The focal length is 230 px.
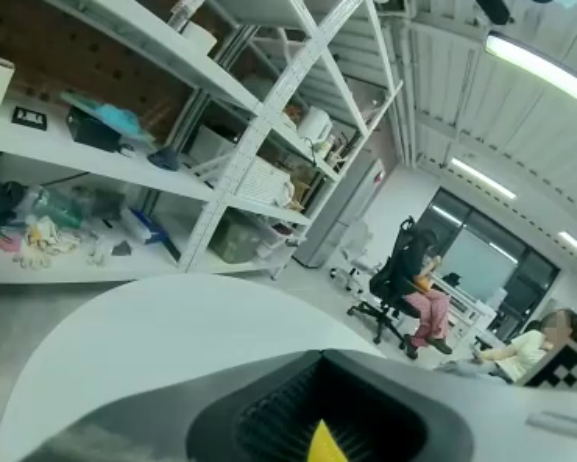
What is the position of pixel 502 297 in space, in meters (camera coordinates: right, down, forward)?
(3.936, 1.253, 3.276)

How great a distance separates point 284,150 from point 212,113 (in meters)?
0.73

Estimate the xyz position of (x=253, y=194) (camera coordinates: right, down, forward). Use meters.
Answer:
(-0.181, -0.188, 1.199)

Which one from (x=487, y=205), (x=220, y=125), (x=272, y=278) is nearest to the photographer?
(x=220, y=125)

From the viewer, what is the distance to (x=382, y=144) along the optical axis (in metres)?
3.60

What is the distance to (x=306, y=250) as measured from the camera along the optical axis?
258.7 cm

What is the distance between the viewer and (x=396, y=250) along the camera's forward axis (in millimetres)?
1987

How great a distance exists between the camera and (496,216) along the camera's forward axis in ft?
12.17

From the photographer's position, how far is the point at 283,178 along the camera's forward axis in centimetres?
129.7

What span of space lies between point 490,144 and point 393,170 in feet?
6.94

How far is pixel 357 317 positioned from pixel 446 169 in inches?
152.34

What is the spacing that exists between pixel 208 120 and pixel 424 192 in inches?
170.18

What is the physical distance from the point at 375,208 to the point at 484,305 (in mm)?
2831

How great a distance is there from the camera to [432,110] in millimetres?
2813

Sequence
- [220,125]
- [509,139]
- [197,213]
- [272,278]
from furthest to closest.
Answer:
[509,139], [272,278], [197,213], [220,125]

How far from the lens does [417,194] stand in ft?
14.10

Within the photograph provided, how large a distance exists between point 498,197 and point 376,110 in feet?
13.01

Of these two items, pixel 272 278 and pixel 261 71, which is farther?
pixel 272 278

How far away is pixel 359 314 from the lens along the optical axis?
7.183ft

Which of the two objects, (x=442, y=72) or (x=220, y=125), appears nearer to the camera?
(x=220, y=125)

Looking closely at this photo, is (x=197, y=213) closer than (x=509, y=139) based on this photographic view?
Yes

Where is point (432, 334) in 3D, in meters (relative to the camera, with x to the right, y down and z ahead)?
(1.224, 0.903, 1.713)

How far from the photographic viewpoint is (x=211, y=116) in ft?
4.45
